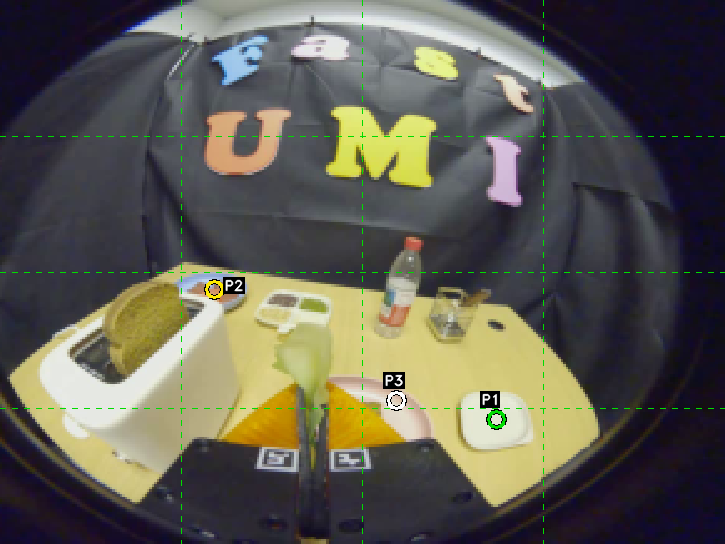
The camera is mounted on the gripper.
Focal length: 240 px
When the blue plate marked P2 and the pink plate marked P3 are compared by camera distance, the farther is the blue plate.
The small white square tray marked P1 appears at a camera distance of 272 mm.
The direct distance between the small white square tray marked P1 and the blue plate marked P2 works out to 653 mm.
